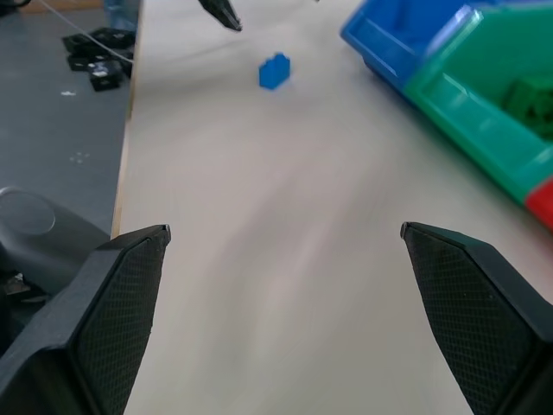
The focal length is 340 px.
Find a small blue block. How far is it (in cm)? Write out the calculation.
Position in the image: (275, 69)
Opposite edges: (265, 61), (282, 82)
Size in the image = √((282 - 265)² + (82 - 61)²) = 27 px
Real size ≈ 2.3 cm
Depth = focal length × real size / size in the image = 340 × 2.3 / 27 = 29.0 cm
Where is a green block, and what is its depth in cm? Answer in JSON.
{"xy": [461, 88], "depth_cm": 21.4}
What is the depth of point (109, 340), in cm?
6.0
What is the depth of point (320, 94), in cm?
29.6
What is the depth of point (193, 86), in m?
0.308
